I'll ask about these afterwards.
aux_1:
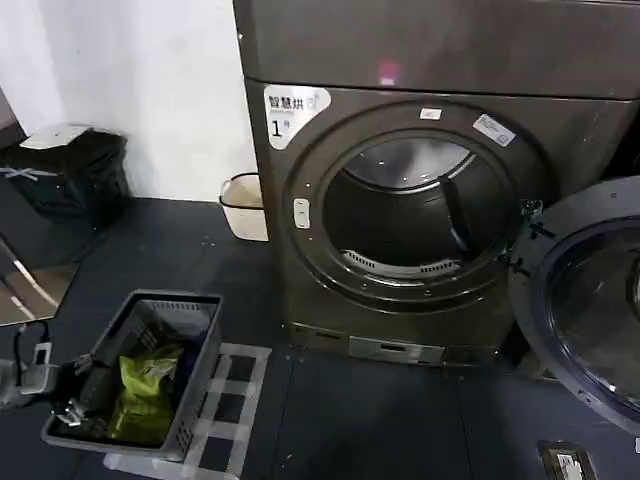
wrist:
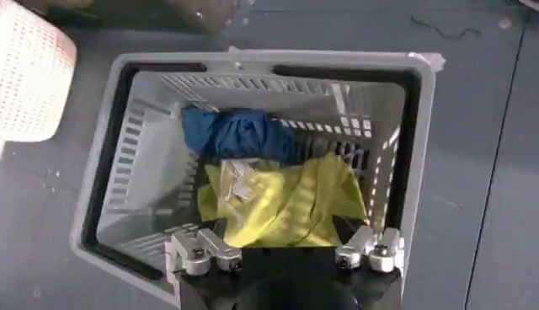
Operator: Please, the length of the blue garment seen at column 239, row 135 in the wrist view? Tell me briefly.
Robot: 210 mm or so.
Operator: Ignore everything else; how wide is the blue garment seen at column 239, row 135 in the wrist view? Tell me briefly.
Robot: About 87 mm, judging by the image.
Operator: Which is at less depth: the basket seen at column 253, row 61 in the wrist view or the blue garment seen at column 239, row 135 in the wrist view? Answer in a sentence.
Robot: The basket is the nearer one.
